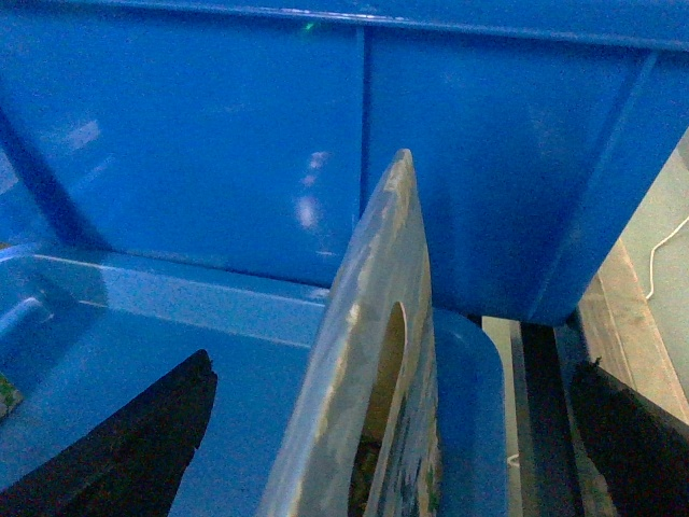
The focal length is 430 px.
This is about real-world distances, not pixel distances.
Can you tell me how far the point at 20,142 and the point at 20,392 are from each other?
5.44 inches

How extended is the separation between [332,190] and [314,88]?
5.0 centimetres

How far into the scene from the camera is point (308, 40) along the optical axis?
0.536ft

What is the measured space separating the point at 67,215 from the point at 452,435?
0.259m

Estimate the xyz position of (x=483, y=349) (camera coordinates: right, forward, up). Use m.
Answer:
(0.068, 0.223, -0.042)

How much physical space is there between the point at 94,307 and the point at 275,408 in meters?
0.148

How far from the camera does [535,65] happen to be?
15.5 cm

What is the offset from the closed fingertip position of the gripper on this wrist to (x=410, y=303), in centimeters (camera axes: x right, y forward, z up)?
(0.5, 0.5, 1.4)

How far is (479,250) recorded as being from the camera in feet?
0.727

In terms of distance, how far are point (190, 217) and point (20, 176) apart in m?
0.096

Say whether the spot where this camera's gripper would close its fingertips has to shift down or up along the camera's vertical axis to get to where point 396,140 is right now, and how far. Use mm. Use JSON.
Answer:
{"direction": "up", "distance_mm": 78}

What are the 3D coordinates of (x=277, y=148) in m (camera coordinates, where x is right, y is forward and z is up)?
(-0.035, 0.201, 0.056)

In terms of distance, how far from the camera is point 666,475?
0.239 ft

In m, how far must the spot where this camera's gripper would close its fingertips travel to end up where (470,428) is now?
0.118

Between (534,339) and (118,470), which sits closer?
(118,470)

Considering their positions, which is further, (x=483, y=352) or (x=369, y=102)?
(x=483, y=352)

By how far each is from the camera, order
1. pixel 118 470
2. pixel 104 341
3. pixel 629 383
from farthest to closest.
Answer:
pixel 104 341
pixel 629 383
pixel 118 470

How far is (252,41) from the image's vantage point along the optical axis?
168 mm

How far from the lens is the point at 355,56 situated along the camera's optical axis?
16.4 cm

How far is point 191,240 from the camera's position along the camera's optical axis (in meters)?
0.258

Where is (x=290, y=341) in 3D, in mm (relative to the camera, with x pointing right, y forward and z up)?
(-37, 258, -45)

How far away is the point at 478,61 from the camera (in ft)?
0.517

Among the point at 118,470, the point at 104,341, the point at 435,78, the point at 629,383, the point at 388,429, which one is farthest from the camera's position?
the point at 104,341

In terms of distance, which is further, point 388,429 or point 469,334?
point 469,334

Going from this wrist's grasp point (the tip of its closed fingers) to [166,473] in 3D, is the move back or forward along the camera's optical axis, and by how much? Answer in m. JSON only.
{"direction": "back", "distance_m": 0.020}

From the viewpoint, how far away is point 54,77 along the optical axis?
20.0cm

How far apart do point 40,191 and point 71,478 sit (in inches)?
9.88
